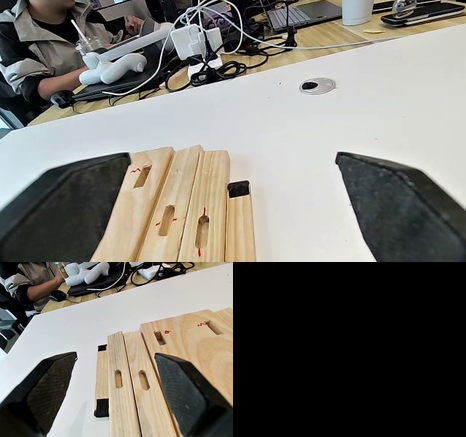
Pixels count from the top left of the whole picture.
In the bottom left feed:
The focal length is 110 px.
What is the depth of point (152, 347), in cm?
18.9
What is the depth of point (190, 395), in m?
0.06
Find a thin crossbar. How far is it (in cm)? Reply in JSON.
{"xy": [102, 382], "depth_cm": 17.4}
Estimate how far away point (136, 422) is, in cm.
12.9
